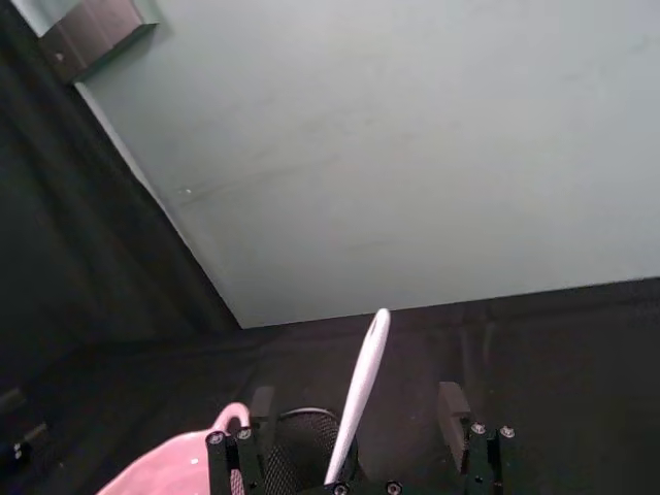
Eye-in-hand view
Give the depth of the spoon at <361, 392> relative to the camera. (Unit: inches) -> Approx. 8.2 in.
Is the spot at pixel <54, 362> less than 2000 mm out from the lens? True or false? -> True.
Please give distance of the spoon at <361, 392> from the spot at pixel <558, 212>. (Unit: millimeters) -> Approx. 613 mm.
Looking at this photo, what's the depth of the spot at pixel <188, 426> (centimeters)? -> Approx. 48.1 cm.
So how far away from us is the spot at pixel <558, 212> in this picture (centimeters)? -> Approx. 67.9 cm.
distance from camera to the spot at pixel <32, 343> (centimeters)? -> Approx. 84.2 cm.
